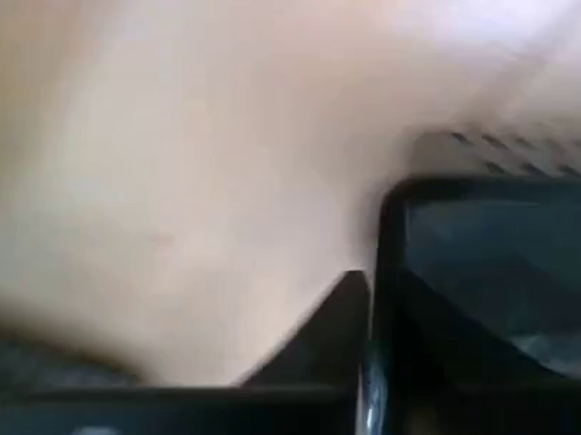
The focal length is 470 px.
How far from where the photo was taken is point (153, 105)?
0.13 metres

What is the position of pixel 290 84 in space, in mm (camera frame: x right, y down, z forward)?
(0, -37, 128)

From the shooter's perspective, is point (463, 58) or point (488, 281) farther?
point (488, 281)

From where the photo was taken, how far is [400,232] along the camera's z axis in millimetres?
144

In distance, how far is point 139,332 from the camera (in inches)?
6.76

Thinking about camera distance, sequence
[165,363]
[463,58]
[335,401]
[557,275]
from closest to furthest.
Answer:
[335,401] < [463,58] < [557,275] < [165,363]

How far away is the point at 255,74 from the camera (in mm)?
127

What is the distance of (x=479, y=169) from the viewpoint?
5.22 inches

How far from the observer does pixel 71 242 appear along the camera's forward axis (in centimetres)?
15.8

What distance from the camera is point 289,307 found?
0.16 metres

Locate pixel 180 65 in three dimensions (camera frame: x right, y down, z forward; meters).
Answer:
(-0.030, -0.042, 0.128)

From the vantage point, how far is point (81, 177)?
146 mm

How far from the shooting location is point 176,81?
0.13 meters

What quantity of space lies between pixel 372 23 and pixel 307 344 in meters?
0.09

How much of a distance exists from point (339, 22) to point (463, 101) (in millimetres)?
40

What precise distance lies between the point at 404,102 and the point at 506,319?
0.08 meters

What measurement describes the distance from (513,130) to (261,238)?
0.268 feet

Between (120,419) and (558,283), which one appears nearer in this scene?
(120,419)

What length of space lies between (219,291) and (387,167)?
0.07m

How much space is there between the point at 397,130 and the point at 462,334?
2.91 inches

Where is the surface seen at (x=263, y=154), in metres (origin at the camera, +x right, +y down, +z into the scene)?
(-0.008, -0.018, 0.138)

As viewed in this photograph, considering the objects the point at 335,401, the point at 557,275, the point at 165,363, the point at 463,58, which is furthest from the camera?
the point at 165,363

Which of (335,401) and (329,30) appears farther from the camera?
(329,30)
